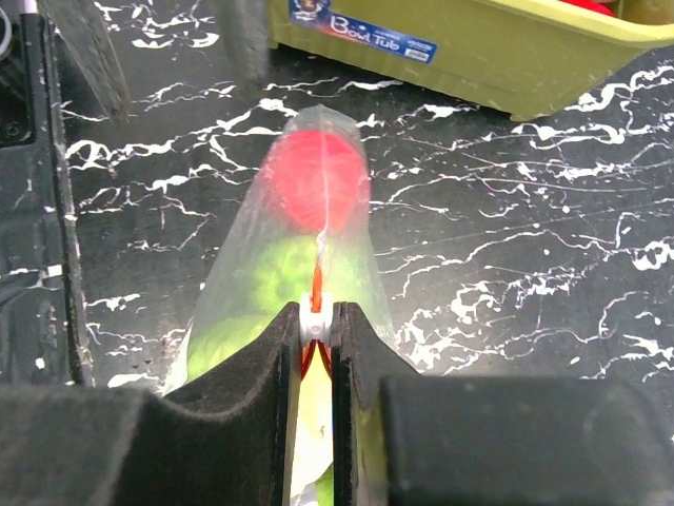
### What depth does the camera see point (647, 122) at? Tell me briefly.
The camera's distance to point (647, 122) comes out to 46.5 centimeters.

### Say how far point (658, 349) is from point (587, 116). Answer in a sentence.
The segment joining point (658, 349) and point (587, 116) has a length of 23.8 centimeters.

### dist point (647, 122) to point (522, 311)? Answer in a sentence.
The real-world distance between point (647, 122) and point (522, 311) is approximately 24.7 centimeters.

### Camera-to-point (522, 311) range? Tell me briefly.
From the lens, point (522, 311) is about 41.4 centimeters away.

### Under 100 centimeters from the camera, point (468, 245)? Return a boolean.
True

